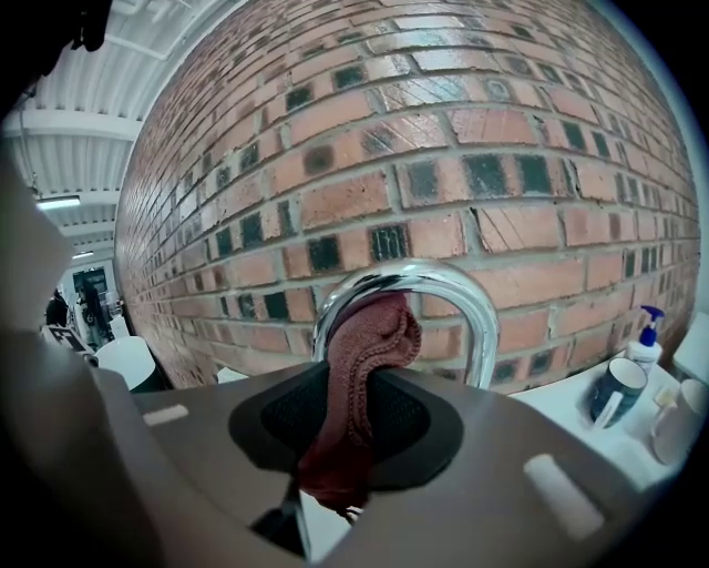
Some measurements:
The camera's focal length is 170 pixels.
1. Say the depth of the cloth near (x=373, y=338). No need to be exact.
Around 10 cm
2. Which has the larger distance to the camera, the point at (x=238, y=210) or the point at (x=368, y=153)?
The point at (x=238, y=210)
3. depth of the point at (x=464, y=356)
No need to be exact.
Around 18 cm
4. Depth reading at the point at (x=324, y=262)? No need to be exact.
Around 21 cm
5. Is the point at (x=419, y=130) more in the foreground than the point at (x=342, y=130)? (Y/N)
Y
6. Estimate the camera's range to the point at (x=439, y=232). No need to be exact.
Around 16 cm
